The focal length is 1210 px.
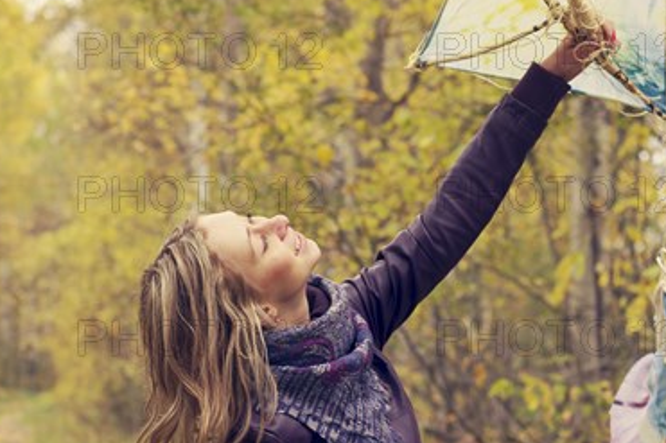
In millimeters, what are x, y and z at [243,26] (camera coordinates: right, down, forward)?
(-813, -1771, 10927)

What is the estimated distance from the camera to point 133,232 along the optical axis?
43.2 feet

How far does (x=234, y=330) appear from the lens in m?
2.57

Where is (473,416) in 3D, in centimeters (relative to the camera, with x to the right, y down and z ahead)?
(77, 109, 674)

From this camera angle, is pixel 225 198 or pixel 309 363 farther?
pixel 225 198

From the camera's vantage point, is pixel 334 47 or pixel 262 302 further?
pixel 334 47

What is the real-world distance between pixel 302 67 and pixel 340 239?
1326 millimetres

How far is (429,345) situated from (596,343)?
42.1 inches

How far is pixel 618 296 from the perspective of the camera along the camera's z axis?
631 cm

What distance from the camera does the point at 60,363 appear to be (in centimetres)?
1675

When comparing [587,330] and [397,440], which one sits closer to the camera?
[397,440]

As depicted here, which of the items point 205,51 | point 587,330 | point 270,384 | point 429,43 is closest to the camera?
point 270,384

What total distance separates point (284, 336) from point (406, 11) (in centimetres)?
497

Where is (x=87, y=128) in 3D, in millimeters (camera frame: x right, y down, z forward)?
(-2843, -1082, 13833)

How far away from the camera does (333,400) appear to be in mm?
2563

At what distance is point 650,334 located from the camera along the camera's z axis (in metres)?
5.67

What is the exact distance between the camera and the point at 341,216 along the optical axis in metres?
6.05

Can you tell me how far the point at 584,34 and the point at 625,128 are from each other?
3.38m

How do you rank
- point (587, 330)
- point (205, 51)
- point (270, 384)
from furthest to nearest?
point (205, 51) > point (587, 330) > point (270, 384)

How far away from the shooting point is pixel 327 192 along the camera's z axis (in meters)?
6.73

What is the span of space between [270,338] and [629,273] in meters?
3.59

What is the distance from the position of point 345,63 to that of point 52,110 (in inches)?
713

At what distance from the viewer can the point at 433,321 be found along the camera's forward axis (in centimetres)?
711
